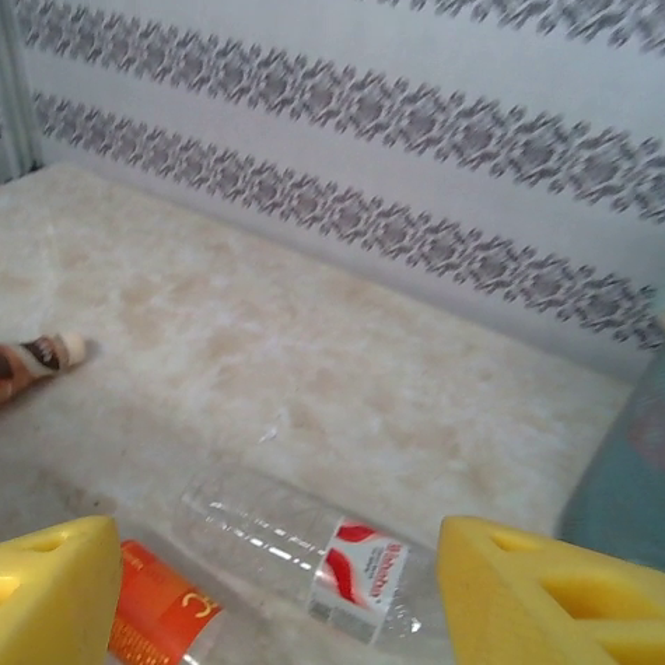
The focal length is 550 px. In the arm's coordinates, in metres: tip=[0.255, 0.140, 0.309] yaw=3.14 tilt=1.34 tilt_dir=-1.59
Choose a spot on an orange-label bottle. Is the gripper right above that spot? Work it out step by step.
Orange-label bottle: pixel (163, 612)
Spot straight below the gripper: below the image
Gap right in the image ≈ -0.050 m
Gap up in the image ≈ 0.097 m
Image right, in the arm's axes = (cos(yaw), sin(yaw)) = (cos(3.14), sin(3.14)) = (-1.000, 0.002)
Image up, in the arm's axes = (-sin(yaw), cos(yaw)) = (-0.002, -1.000)
Move = gap right × image right + gap up × image up = -0.050 × (-1.000, 0.002) + 0.097 × (-0.002, -1.000) = (0.050, -0.097) m
New position = tip + move = (0.255, 0.140) + (0.050, -0.097) = (0.305, 0.043) m
Distance to move = √(0.050² + (-0.097)²) = 0.109 m
Lined up (within 0.02 m)? 0.109 ≥ 0.02, so no
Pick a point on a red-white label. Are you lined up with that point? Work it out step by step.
Red-white label: pixel (356, 580)
Spot straight below the gripper: below the image
Gap right in the image ≈ 0.065 m
Gap up in the image ≈ 0.118 m
Image right, in the arm's axes = (cos(yaw), sin(yaw)) = (cos(3.14), sin(3.14)) = (-1.000, 0.002)
Image up, in the arm's axes = (-sin(yaw), cos(yaw)) = (-0.002, -1.000)
Move = gap right × image right + gap up × image up = 0.065 × (-1.000, 0.002) + 0.118 × (-0.002, -1.000) = (-0.065, -0.118) m
New position = tip + move = (0.255, 0.140) + (-0.065, -0.118) = (0.190, 0.022) m
Distance to move = √((-0.065)² + (-0.118)²) = 0.135 m
Lined up (within 0.02 m)? 0.135 ≥ 0.02, so no
